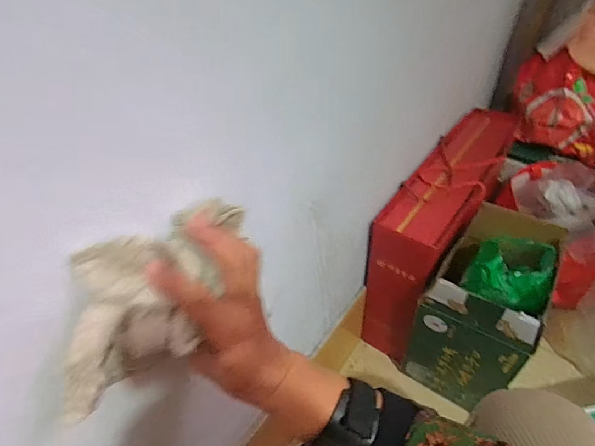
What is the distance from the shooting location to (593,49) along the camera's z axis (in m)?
0.83

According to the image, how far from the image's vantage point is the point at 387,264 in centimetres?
65.4

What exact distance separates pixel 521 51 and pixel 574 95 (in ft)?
0.77

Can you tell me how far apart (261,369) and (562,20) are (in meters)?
1.00

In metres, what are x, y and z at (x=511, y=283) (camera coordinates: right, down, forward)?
(0.347, 0.098, 0.601)

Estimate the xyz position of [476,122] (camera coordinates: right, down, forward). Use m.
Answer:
(0.409, -0.230, 0.844)

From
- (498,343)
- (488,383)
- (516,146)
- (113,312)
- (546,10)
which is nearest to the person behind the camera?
(113,312)

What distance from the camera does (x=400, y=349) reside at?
2.541 feet

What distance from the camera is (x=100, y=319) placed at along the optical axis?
23.4 cm

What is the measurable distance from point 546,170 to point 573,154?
122 millimetres

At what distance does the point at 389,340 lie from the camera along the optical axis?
79.7 centimetres

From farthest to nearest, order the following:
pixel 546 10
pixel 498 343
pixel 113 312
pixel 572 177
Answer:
pixel 546 10 > pixel 572 177 > pixel 498 343 > pixel 113 312

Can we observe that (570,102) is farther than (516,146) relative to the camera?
No

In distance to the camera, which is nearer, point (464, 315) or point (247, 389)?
point (247, 389)

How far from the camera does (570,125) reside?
88.0 centimetres

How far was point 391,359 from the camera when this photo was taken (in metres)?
0.83

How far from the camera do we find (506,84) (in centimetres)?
106.3

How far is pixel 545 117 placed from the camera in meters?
0.92

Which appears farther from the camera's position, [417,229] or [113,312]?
[417,229]

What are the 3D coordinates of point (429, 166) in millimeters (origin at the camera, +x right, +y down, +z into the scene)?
(262, -113, 733)

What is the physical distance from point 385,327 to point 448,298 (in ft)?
0.72

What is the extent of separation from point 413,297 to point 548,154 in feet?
1.98

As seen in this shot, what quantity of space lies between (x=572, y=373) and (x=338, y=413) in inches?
31.33
